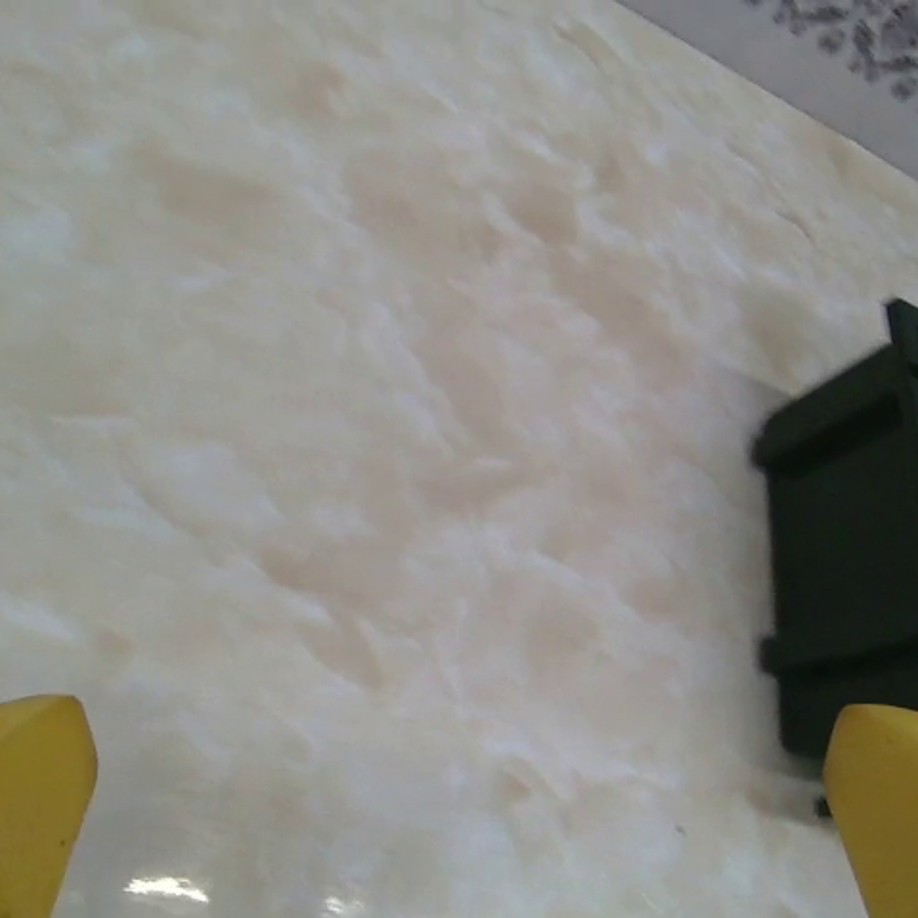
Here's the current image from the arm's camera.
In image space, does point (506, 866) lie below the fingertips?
Yes.
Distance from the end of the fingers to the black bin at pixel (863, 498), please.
23.1 centimeters.
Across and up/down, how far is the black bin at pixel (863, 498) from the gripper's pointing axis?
14.6 centimeters to the right, then 5.7 centimeters down.
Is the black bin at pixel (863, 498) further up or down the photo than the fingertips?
Up.
